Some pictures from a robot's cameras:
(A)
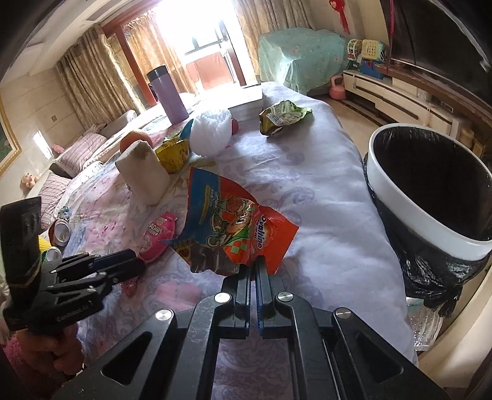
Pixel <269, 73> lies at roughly 176 cm from the camera.
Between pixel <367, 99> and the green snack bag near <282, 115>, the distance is 145 cm.
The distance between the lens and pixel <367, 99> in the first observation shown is 111 cm.
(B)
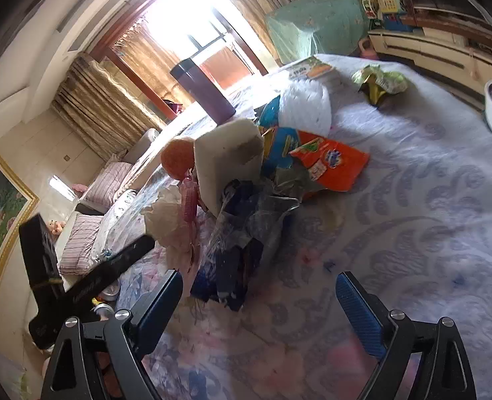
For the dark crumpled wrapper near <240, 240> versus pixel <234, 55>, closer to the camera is the dark crumpled wrapper near <240, 240>.
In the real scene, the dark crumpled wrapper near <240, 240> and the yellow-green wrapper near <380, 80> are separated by 21 cm, point to point.
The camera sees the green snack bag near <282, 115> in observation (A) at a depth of 25 cm.
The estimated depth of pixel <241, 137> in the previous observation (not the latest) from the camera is 29 cm.
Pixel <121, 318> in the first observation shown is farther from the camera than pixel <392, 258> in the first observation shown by 3 cm.
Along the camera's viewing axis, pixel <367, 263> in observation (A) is 11 cm out.
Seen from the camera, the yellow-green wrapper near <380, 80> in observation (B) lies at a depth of 15 cm.
